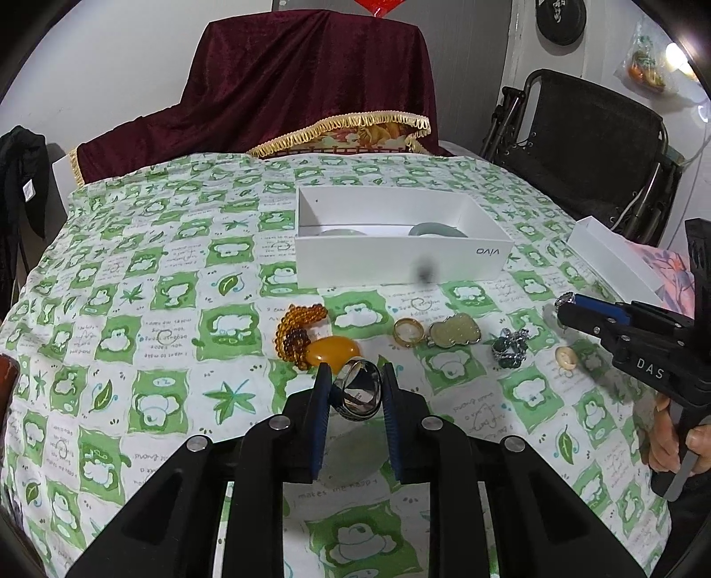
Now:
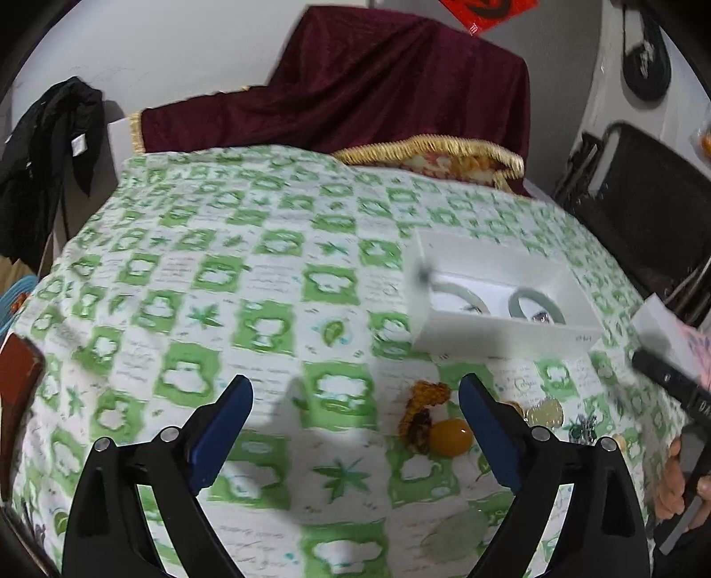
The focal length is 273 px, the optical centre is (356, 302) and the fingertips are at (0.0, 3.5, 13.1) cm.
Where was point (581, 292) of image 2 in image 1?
[485, 214]
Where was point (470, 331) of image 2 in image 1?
[342, 256]
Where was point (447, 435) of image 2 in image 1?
[325, 348]
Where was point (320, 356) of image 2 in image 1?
[216, 304]
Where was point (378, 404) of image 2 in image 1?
[262, 333]
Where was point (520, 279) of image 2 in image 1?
[423, 217]
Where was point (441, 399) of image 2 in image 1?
[314, 316]
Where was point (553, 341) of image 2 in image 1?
[449, 256]
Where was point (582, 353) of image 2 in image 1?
[501, 273]
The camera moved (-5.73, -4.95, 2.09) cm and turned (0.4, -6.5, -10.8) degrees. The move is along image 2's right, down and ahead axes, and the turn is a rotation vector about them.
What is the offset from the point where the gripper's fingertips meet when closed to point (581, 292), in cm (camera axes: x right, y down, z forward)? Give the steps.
In image 1: (485, 214)
Lens distortion: too large to triangulate
Estimated depth ≈ 20.8 cm
Right of the camera ≈ 22.9 cm
Down from the camera ≈ -1.0 cm
From the fingertips = (right, down, depth) - fingertips = (22.9, -1.0, 20.8) - (0.0, 3.5, 13.1) = (22.9, -4.5, 7.7) cm
Would closing now pinch that exact spot? no
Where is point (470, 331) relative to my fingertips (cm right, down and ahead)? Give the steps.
In image 1: (342, 256)
Lens distortion: too large to triangulate
Estimated depth ≈ 17.0 cm
Right of the camera ≈ 7.6 cm
Down from the camera ≈ 1.9 cm
From the fingertips = (right, down, depth) - fingertips = (7.6, 1.9, 17.0) - (0.0, 3.5, 13.1) = (7.6, -1.6, 3.9) cm
Would closing now pinch that exact spot? no
